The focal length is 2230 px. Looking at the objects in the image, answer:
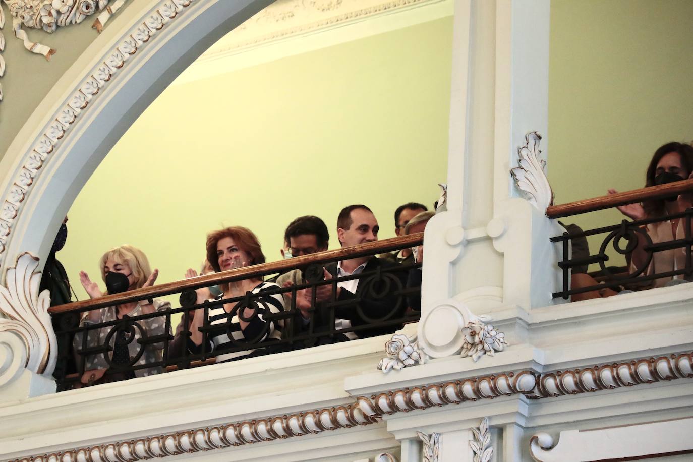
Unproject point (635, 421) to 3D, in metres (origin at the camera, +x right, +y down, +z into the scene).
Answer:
(1.07, 0.71, 8.26)

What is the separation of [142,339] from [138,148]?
27.4ft

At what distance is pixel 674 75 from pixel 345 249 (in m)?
5.19

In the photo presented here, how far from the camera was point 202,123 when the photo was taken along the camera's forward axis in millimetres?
18960

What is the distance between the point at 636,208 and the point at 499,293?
1.09 m

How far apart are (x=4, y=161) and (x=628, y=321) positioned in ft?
15.7

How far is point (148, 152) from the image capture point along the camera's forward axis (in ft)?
62.8

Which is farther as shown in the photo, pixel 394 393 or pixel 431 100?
pixel 431 100

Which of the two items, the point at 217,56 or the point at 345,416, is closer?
the point at 345,416

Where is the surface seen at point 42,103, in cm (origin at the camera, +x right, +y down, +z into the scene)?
(-168, -71, 1227)

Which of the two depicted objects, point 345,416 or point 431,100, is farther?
point 431,100

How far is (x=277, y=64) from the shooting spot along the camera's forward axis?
1860 centimetres

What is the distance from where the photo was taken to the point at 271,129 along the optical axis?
18264 mm

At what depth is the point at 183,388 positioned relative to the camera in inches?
408

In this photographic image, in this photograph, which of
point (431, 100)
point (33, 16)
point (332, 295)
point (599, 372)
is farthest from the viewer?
point (431, 100)

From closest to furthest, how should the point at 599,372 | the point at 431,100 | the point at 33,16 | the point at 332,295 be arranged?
the point at 599,372
the point at 332,295
the point at 33,16
the point at 431,100

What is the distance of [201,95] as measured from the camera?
19.2 metres

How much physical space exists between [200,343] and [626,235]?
3081 mm

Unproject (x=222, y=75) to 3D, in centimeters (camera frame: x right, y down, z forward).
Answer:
(-107, -133, 1912)

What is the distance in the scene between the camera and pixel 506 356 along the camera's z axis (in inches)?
332

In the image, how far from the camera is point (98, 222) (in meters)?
19.1

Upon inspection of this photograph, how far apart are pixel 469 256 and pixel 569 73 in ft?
21.1

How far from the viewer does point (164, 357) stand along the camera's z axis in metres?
10.9
